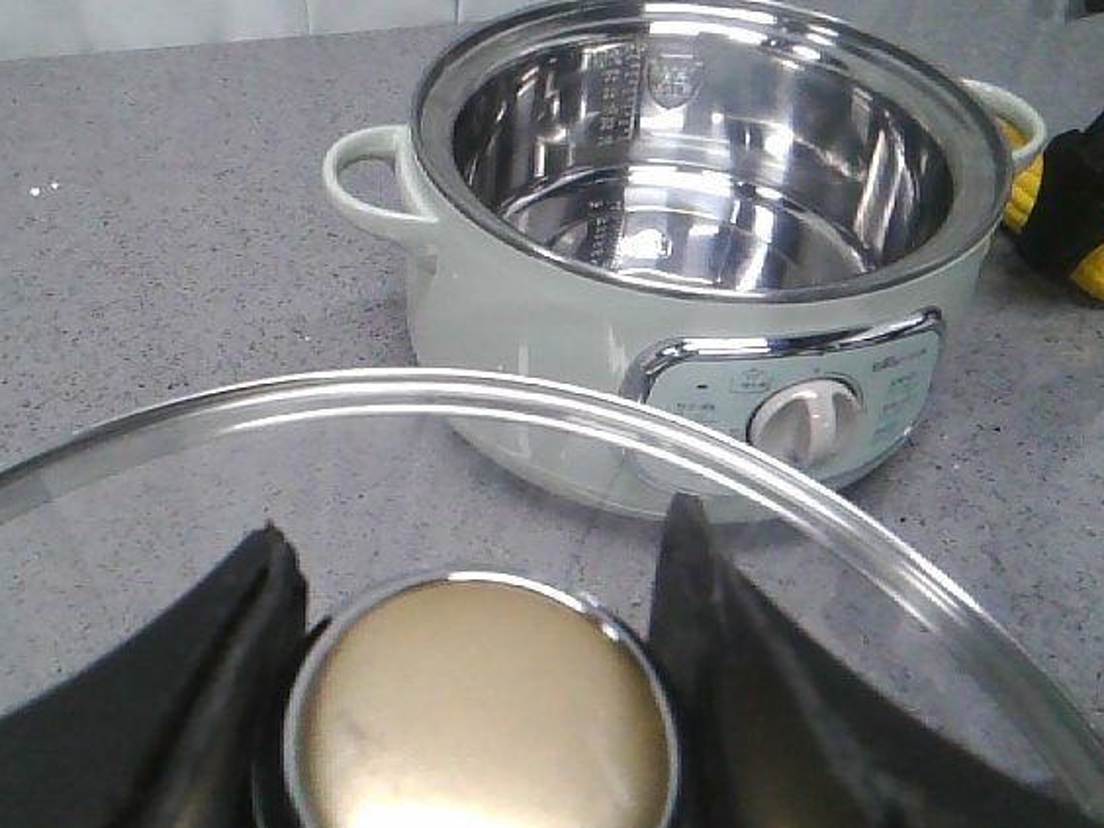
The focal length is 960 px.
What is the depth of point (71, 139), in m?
0.621
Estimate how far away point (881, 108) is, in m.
0.426
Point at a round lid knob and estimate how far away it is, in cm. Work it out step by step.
Location: (482, 719)
Edges: (288, 737), (674, 737)
Size in pixels = 674 - 288 = 386 px
Physical size: about 3.7 cm
Distance from the camera = focal length * physical size / size in pixels = 960 * 3.7 / 386 = 9.2 cm
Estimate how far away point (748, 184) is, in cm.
48.7
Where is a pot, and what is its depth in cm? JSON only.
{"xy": [707, 208], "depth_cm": 49.4}
